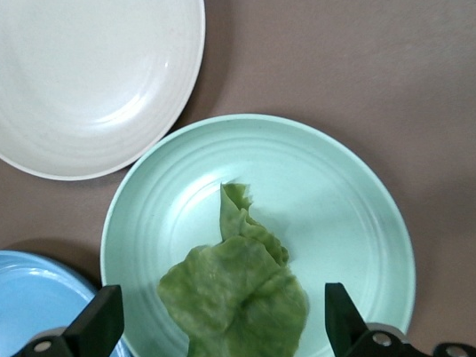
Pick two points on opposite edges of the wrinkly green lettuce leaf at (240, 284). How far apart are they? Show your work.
True size ≈ 8.5 cm
Endpoints: (168, 315), (287, 264)
Apparent size = √((287 - 168)² + (315 - 264)²) = 129 px
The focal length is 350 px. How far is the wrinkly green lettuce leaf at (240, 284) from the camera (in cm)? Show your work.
Distance from the camera = focal length × true size / apparent size = 350 × 8.5 / 129 = 23.1 cm
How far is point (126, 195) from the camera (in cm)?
22.5
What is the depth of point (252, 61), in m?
0.228
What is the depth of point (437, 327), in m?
0.217
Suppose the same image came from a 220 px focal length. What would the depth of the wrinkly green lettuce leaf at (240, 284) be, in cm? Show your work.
Distance from the camera = focal length × true size / apparent size = 220 × 8.5 / 129 = 14.5 cm
